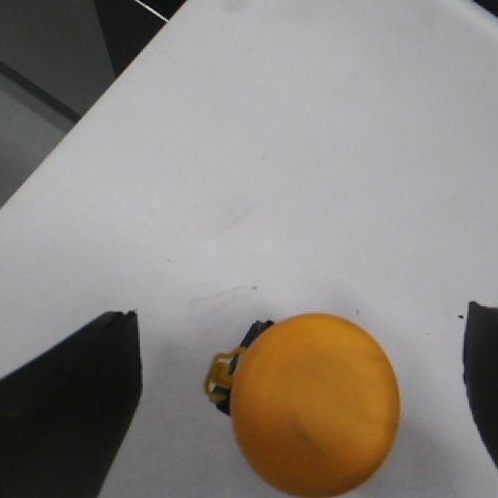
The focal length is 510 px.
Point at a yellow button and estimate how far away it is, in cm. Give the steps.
Pixel: (315, 409)
Opposite edges: (230, 405), (398, 405)
Size in the image = 398 − 230 = 168 px
Physical size ≈ 3.8 cm
Distance = focal length × physical size ÷ size in the image = 510 × 3.8 ÷ 168 = 11.5 cm
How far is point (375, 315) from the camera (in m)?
0.199
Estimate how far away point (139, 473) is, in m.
0.169
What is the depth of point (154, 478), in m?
0.169
